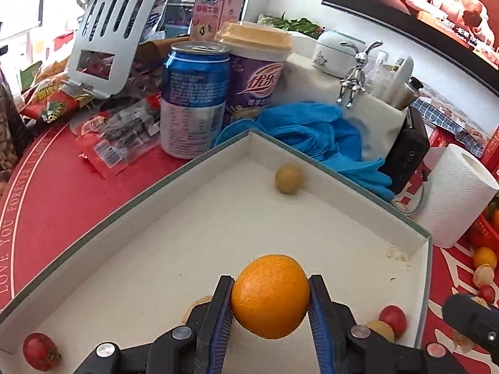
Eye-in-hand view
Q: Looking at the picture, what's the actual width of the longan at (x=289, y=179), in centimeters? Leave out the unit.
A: 2.7
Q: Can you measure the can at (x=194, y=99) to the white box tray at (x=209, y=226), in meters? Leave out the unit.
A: 0.109
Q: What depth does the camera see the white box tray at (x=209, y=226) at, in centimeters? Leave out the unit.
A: 19.8
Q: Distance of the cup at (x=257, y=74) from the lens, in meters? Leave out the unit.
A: 0.225
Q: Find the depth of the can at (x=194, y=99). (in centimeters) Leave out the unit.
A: 19.9
